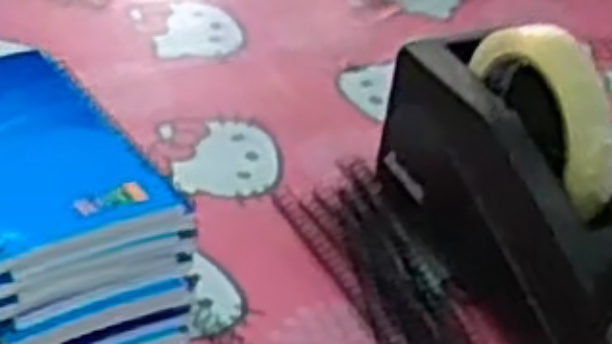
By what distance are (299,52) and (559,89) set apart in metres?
0.267

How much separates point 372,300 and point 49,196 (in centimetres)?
19.4

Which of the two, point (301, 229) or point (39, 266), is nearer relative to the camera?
point (39, 266)

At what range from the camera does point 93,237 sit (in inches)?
19.13

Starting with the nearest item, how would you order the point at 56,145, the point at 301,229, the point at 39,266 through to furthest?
the point at 39,266
the point at 56,145
the point at 301,229

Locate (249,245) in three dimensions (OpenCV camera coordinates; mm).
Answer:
(-30, 38, 653)

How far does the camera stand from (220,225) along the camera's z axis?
0.661m

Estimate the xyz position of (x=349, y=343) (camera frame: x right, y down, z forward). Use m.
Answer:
(0.021, 0.082, 0.598)

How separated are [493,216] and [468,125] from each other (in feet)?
0.154

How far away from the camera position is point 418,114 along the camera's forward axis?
652 millimetres

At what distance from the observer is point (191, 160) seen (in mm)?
712

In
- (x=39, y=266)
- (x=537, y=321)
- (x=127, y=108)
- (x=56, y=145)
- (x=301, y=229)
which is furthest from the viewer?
(x=127, y=108)

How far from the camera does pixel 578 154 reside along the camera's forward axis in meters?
0.586

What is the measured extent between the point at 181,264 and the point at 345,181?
197mm

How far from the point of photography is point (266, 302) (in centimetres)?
62.1

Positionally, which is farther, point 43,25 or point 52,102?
point 43,25

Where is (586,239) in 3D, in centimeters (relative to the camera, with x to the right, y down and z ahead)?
(12.5, 3.0, 56.4)

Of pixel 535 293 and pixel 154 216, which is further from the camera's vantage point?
pixel 535 293

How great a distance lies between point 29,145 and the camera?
1.719 feet

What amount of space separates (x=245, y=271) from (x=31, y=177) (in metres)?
0.164

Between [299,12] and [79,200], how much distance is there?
407 millimetres

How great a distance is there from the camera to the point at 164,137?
2.387 feet

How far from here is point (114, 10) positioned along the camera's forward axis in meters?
0.854
